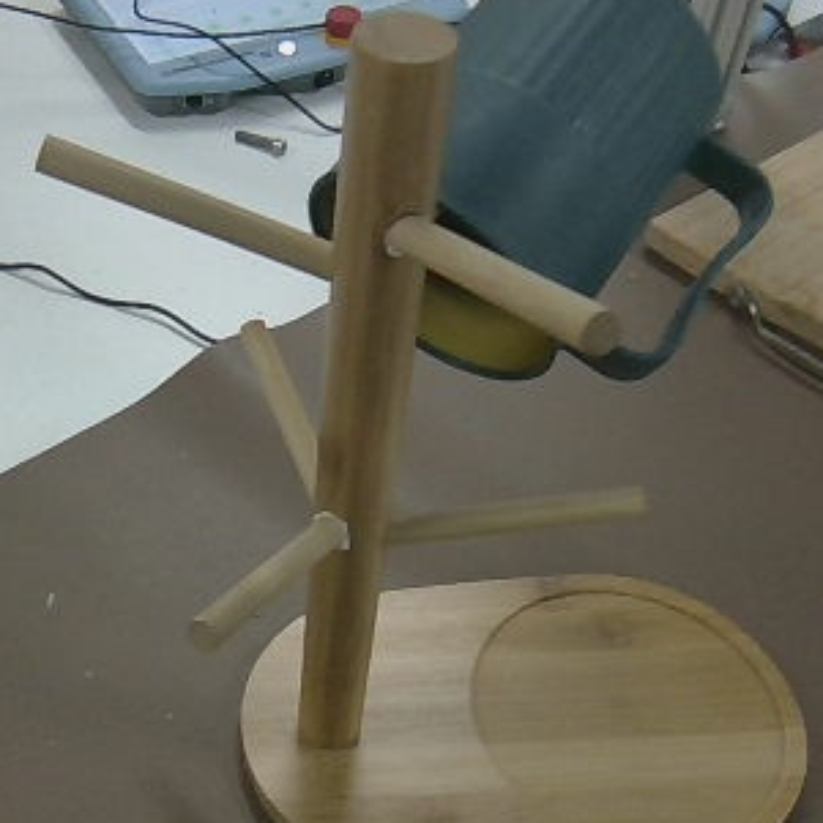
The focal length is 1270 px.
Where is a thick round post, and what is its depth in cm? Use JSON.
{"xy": [406, 50], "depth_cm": 27.8}
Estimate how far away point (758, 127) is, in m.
0.79
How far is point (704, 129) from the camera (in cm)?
36.3
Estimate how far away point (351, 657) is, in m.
0.44
